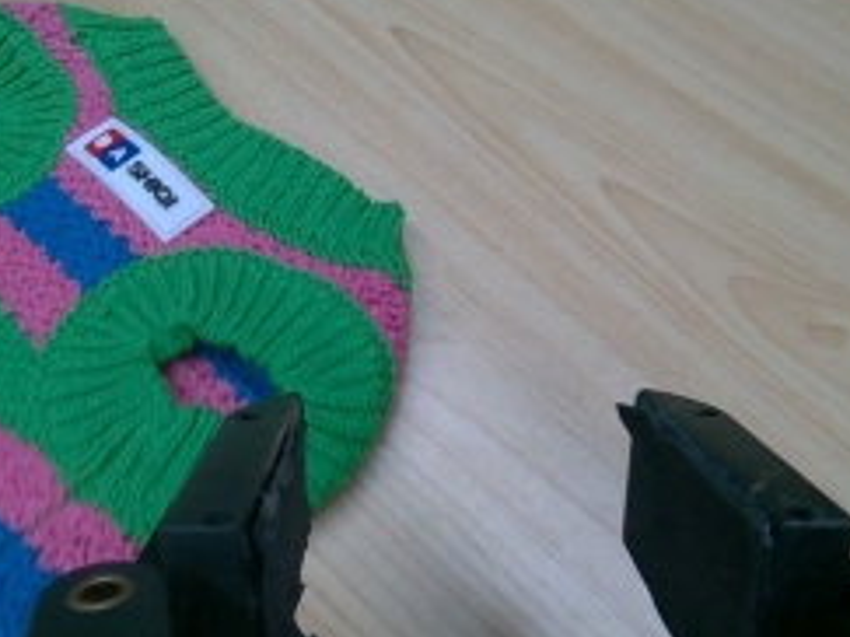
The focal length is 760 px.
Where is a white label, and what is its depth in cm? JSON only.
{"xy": [110, 148], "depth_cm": 17.5}
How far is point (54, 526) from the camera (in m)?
0.135
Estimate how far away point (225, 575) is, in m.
0.068
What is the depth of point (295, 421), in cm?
9.5
